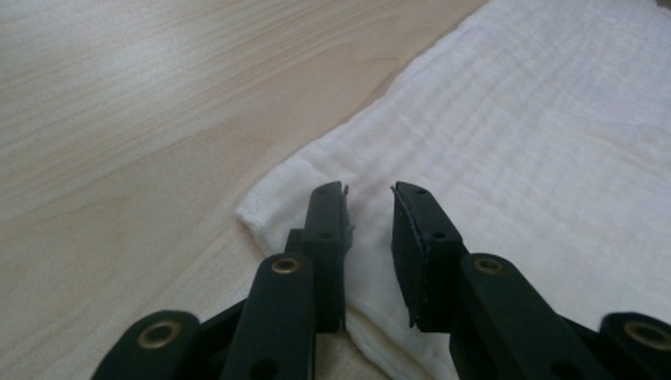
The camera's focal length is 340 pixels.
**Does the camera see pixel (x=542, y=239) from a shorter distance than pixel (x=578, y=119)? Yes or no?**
Yes.

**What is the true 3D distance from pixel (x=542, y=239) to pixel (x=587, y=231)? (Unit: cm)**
~2.1 centimeters

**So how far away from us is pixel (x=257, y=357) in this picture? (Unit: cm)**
Roughly 4.9 centimeters.

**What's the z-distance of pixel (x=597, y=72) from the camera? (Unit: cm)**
18.1 centimeters, roughly.

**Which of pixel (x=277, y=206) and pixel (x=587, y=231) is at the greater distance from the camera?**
My answer is pixel (x=587, y=231).

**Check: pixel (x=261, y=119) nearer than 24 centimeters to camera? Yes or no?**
Yes.

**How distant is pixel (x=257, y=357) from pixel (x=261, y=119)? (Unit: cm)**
It's about 10.2 centimeters.

